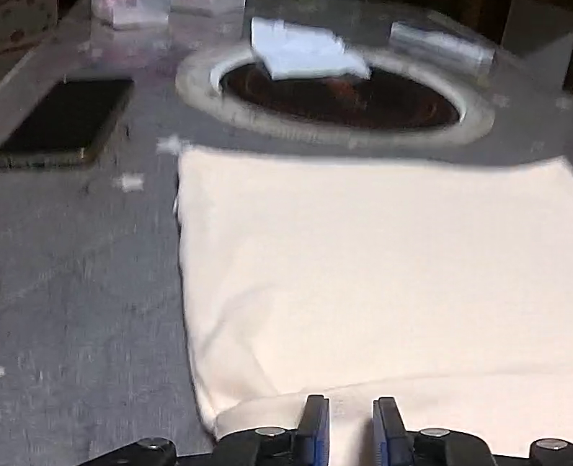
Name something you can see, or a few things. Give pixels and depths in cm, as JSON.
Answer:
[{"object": "round inset burner", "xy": [339, 102], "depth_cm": 48.2}, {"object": "cream garment", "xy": [417, 276], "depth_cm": 25.4}, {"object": "dark phone", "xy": [64, 124], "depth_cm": 36.9}, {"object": "grey star-patterned table", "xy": [42, 276], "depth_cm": 23.9}, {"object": "white cloth", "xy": [306, 57], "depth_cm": 58.6}]

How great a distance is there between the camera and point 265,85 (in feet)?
1.658

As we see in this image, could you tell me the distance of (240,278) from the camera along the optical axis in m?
0.239

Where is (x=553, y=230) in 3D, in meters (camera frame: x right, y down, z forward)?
(0.165, -0.004, 0.305)

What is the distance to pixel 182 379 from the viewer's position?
19.7 centimetres

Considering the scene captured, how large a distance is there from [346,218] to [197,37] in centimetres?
45.2

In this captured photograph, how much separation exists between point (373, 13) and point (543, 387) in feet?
2.861

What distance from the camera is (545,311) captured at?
0.240 m

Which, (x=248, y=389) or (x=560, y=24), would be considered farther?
(x=560, y=24)

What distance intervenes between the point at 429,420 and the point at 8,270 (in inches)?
8.13

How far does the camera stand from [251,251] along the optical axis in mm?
256

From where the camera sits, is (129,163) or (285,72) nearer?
(129,163)

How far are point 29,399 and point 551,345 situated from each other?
22.3cm

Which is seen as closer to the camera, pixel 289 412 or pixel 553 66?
pixel 289 412

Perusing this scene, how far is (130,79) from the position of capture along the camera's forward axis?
1.486ft

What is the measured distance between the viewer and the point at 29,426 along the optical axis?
170mm

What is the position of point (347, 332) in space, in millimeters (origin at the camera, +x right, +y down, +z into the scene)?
(25, 41, 217)

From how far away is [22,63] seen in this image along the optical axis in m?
0.540
